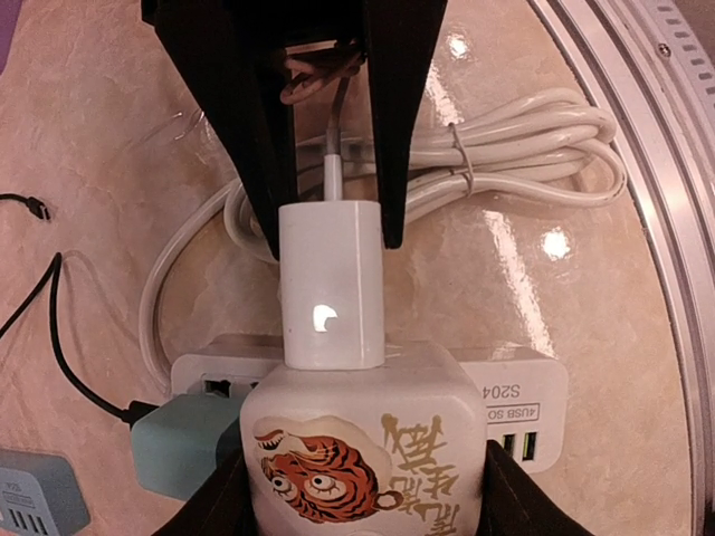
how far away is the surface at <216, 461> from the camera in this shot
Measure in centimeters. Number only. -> 10
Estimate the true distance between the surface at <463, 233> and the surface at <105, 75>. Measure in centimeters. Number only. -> 22
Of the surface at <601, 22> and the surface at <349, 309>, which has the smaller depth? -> surface at <349, 309>
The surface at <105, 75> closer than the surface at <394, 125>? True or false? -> False.
